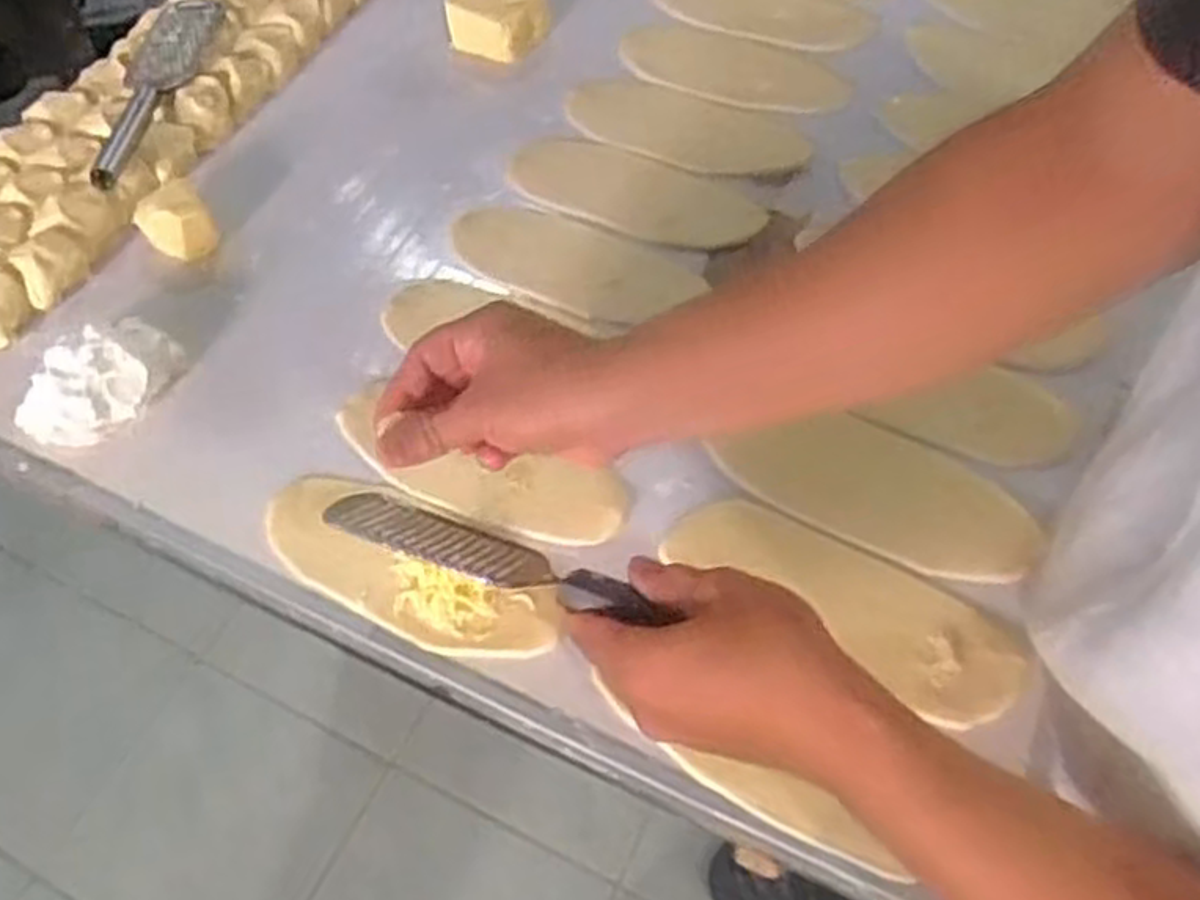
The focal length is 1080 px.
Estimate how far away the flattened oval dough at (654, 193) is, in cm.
76.5
